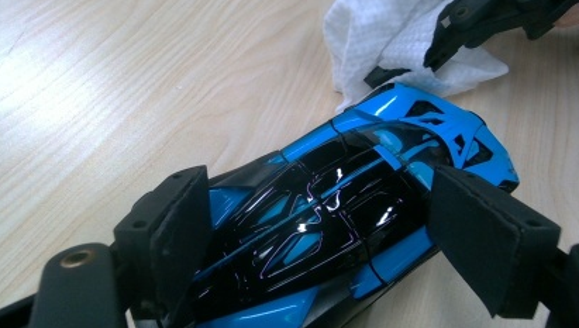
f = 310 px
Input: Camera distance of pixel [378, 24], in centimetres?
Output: 13.0
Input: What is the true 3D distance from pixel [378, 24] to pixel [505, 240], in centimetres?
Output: 10.1
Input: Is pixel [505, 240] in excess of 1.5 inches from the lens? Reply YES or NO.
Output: YES
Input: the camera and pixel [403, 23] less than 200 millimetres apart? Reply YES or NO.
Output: YES
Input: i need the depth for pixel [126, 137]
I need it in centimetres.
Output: 15.7
